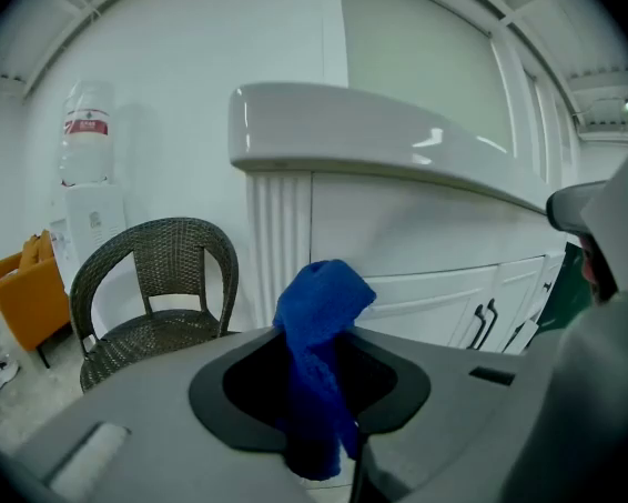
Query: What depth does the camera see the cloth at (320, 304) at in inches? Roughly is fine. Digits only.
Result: 3
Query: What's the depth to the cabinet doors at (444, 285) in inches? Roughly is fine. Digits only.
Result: 7
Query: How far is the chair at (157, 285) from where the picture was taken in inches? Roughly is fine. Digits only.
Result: 19
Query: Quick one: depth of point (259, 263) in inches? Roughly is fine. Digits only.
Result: 5
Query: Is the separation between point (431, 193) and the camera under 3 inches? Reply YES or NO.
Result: NO.
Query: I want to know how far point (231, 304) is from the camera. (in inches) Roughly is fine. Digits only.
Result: 13
